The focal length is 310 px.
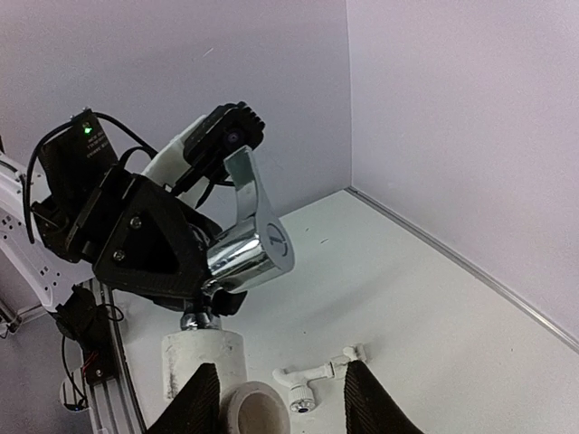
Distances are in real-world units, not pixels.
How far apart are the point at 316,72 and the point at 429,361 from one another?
2.261ft

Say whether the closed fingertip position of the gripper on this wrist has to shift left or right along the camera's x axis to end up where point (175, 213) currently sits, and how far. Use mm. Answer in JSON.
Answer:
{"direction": "left", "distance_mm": 58}

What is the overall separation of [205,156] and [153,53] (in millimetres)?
479

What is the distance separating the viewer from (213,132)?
0.189 metres

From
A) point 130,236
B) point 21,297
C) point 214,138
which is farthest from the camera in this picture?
point 21,297

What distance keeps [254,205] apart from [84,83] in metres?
0.561

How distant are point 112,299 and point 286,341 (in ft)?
1.384

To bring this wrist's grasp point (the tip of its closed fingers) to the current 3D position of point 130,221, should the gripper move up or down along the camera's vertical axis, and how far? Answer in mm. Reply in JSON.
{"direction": "up", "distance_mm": 49}

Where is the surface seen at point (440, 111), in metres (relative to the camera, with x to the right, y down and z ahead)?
(0.337, -0.227, 0.585)

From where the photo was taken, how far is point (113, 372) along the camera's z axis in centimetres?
46.8

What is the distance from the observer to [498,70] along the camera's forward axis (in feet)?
1.404

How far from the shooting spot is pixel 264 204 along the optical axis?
13.8 cm

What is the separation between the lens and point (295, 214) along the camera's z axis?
2.794 ft

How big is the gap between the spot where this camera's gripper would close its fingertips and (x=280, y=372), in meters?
0.420

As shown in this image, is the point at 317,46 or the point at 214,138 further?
the point at 317,46

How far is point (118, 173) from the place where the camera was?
17.0 cm

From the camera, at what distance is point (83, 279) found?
663 mm

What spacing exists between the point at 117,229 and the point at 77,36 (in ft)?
1.677

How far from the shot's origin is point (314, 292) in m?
0.621

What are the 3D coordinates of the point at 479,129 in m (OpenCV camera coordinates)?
(0.389, -0.174, 0.516)

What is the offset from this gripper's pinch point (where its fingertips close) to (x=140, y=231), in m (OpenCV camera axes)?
(-0.082, -0.043, 0.069)

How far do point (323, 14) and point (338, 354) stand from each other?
29.76 inches

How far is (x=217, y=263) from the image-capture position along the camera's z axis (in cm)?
12.9

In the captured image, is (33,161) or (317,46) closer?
(33,161)

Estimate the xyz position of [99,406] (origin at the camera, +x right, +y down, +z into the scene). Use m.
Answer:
(-0.324, 0.334, 0.417)

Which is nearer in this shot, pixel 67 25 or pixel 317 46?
pixel 67 25

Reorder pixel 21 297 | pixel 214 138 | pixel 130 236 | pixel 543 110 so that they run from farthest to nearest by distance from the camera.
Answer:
pixel 21 297
pixel 543 110
pixel 214 138
pixel 130 236
